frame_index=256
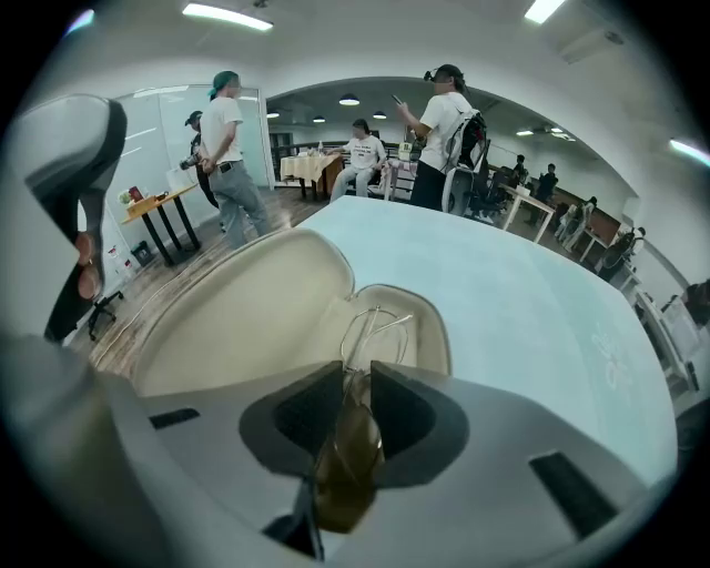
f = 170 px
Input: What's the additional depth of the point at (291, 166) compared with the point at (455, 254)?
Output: The point at (291, 166) is more remote from the camera than the point at (455, 254) by 181 centimetres.
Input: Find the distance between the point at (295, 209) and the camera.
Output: The camera is separated from the point at (295, 209) by 241 centimetres.
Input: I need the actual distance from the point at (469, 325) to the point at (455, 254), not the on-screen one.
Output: The 3D distance between the point at (469, 325) and the point at (455, 254) comes to 14 centimetres.
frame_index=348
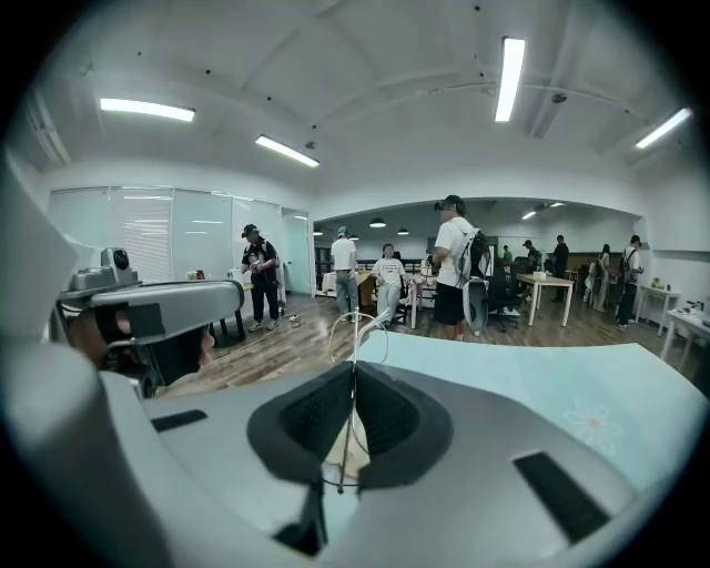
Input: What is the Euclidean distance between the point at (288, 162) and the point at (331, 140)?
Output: A string stretched from the point at (288, 162) to the point at (331, 140) would measure 120 centimetres.
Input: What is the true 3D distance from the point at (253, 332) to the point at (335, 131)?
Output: The segment joining the point at (253, 332) and the point at (335, 131) has a length of 390 centimetres.
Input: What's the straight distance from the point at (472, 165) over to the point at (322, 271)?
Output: The point at (472, 165) and the point at (322, 271) are 465 centimetres apart.
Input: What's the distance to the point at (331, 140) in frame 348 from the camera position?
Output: The point at (331, 140) in frame 348 is at a depth of 284 centimetres.
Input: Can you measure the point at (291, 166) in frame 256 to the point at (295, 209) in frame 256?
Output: distance from the point at (291, 166) in frame 256 to the point at (295, 209) in frame 256 is roughly 64 centimetres
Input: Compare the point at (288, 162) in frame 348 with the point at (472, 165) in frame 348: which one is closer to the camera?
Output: The point at (288, 162) in frame 348 and the point at (472, 165) in frame 348 differ in depth, and the closer of them is the point at (472, 165) in frame 348.
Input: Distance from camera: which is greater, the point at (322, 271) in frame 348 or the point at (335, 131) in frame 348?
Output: Of the two, the point at (322, 271) in frame 348 and the point at (335, 131) in frame 348, the farther is the point at (322, 271) in frame 348.
